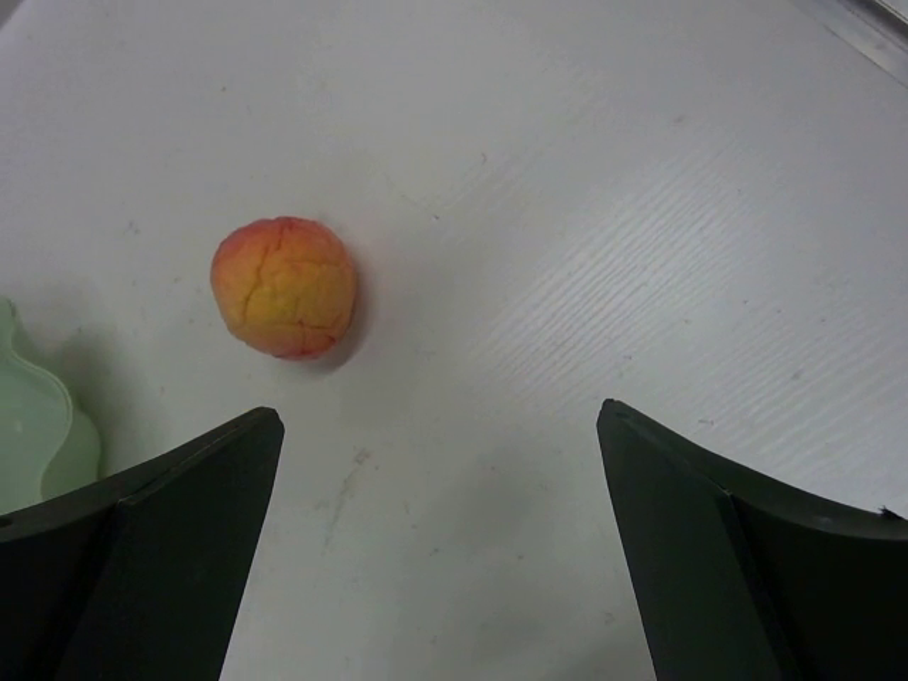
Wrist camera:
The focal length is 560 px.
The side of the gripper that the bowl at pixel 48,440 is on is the left.
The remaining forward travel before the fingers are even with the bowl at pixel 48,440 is 5.9 centimetres.
